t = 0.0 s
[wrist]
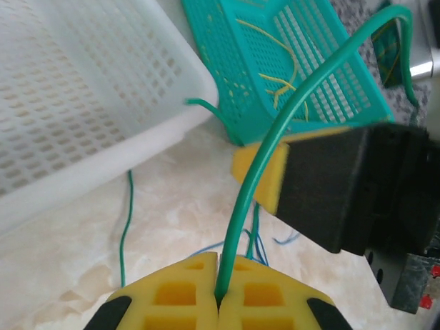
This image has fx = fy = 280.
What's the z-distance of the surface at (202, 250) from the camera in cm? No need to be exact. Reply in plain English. The photo places the surface at (202, 250) at a depth of 28 centimeters.
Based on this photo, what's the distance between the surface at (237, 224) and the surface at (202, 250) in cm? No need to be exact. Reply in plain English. In the real scene, the surface at (237, 224) and the surface at (202, 250) are separated by 23 centimeters, point to point.
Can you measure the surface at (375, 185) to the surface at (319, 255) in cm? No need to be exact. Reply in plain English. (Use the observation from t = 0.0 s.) Straight-line distance, the surface at (375, 185) to the surface at (319, 255): 27 centimeters.
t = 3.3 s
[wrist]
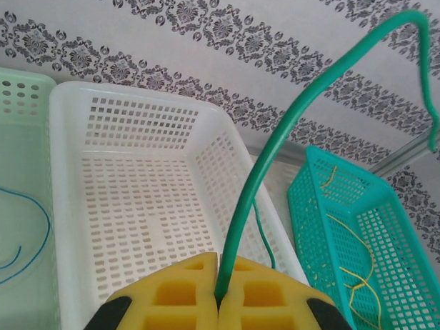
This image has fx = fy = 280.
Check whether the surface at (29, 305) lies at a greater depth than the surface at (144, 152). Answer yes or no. No
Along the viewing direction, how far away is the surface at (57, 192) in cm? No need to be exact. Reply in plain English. The surface at (57, 192) has a depth from the camera of 26 centimeters.
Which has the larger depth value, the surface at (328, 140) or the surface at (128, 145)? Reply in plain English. Seen from the camera, of the surface at (328, 140) and the surface at (128, 145) the further one is the surface at (328, 140).
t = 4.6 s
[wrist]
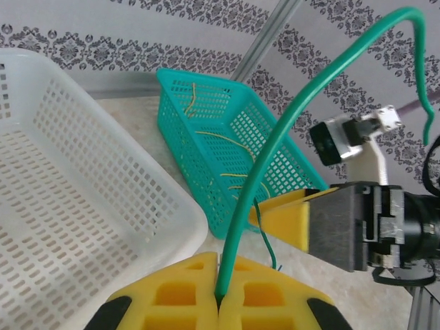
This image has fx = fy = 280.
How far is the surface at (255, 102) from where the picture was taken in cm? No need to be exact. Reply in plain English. Judging by eye, the surface at (255, 102) is 65 centimeters from the camera.
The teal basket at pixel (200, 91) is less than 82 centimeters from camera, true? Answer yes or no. Yes
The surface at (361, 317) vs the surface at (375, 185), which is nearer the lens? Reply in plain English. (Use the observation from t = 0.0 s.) The nearer to the camera, of the surface at (361, 317) and the surface at (375, 185), is the surface at (375, 185).
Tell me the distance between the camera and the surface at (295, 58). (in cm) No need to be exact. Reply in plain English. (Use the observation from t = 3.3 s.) The distance from the camera to the surface at (295, 58) is 49 centimeters.
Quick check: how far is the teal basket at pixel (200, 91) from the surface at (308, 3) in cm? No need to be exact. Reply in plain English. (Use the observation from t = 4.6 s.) A string stretched from the teal basket at pixel (200, 91) to the surface at (308, 3) would measure 39 centimeters.
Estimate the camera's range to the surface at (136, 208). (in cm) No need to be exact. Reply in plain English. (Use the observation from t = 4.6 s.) The surface at (136, 208) sits 37 centimeters from the camera.
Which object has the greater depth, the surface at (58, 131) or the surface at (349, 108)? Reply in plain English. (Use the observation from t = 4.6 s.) Comparing the surface at (349, 108) and the surface at (58, 131), the more distant object is the surface at (349, 108).
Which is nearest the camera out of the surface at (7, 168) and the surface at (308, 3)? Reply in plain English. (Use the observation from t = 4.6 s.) Of the surface at (7, 168) and the surface at (308, 3), the lower depth value goes to the surface at (7, 168).
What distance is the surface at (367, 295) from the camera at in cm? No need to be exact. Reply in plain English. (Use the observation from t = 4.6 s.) The photo places the surface at (367, 295) at a depth of 56 centimeters.
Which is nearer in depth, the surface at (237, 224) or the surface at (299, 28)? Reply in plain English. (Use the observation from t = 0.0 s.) Of the surface at (237, 224) and the surface at (299, 28), the camera is closer to the surface at (237, 224).
